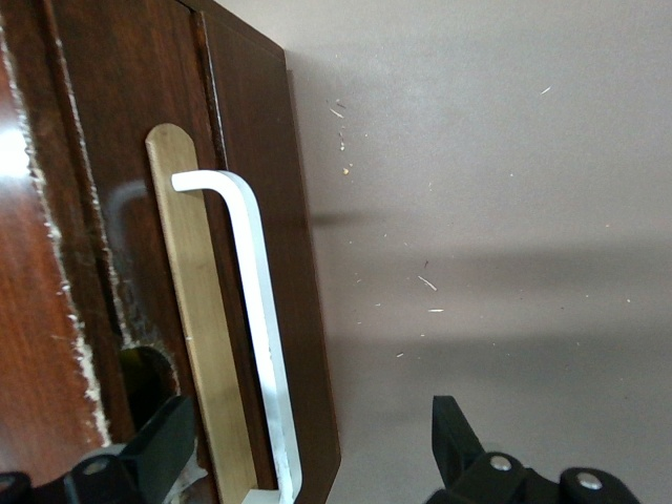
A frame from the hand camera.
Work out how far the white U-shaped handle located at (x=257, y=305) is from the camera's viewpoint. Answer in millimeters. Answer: about 169 millimeters
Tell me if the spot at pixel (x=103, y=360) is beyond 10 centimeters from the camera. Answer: yes
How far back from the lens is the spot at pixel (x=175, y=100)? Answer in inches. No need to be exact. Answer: about 7 inches
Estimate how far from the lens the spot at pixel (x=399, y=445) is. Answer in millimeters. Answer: about 343 millimeters
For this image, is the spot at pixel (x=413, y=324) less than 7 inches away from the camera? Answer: no
